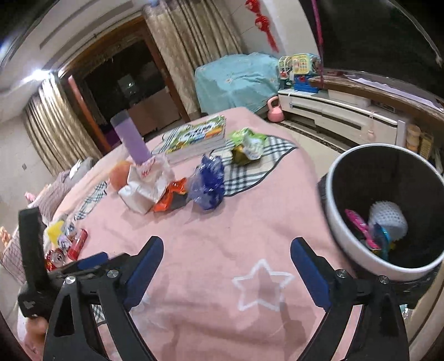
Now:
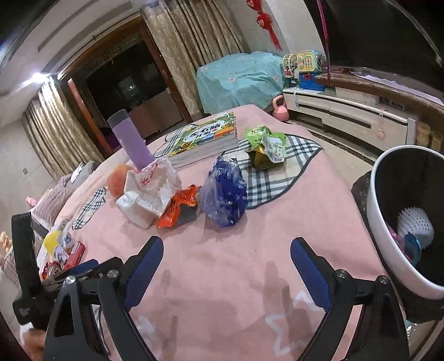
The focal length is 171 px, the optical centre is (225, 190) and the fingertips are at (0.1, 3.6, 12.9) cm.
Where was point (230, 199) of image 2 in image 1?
[211, 187]
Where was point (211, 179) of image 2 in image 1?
[197, 172]
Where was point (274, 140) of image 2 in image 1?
[254, 140]
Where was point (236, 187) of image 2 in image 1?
[216, 178]
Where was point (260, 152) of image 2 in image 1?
[239, 150]
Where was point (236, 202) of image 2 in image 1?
[215, 189]
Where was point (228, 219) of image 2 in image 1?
[210, 204]
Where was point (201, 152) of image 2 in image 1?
[193, 150]
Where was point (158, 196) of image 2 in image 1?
[155, 186]
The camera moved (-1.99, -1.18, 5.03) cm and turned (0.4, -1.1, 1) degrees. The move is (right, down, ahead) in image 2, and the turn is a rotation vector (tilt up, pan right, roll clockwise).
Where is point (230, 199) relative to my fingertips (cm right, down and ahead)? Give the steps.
In image 1: (211, 187)
Lens distortion: small
Corrected for the turn = (211, 187) rotated by (-0.4, 1.1, -1) degrees = (214, 188)
Disparity in x = 214 - 230 = -16 px
Pixels from centre = 214 - 225 = -11 px
Depth = (focal length * move right - pixels from centre * move ahead) / disparity = (171 * (-1.99) - (-11) * 5.03) / (-16) = (-340.29 - (-55.33)) / (-16) = -284.96 / (-16) = 17.8 cm
Right of the camera = (x - centre x) * depth / focal length = (230 - 225) * 17.8 / 171 = 0.5 cm
Down from the camera = (y - centre y) * depth / focal length = (199 - 190) * 17.8 / 171 = 0.9 cm
From the fingertips = (right, down, depth) - fingertips = (0.5, 0.9, 17.8) - (0.1, 3.6, 12.9) = (0.4, -2.7, 4.9) cm
Would the fingertips close on that exact spot? no
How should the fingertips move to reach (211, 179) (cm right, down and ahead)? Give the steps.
In image 1: (197, 172)
Lens distortion: small
Corrected for the turn = (197, 172) rotated by (-0.4, 1.1, -1) degrees = (200, 174)
Disparity in x = 200 - 211 = -11 px
Pixels from centre = 200 - 225 = -25 px
Depth = (focal length * move right - pixels from centre * move ahead) / disparity = (171 * (-1.99) - (-25) * 5.03) / (-11) = (-340.29 - (-125.75)) / (-11) = -214.54 / (-11) = 19.5 cm
Right of the camera = (x - centre x) * depth / focal length = (211 - 225) * 19.5 / 171 = -1.6 cm
Down from the camera = (y - centre y) * depth / focal length = (179 - 190) * 19.5 / 171 = -1.3 cm
From the fingertips = (right, down, depth) - fingertips = (-1.6, -1.3, 19.5) - (0.1, 3.6, 12.9) = (-1.7, -4.9, 6.6) cm
Would the fingertips close on that exact spot? no
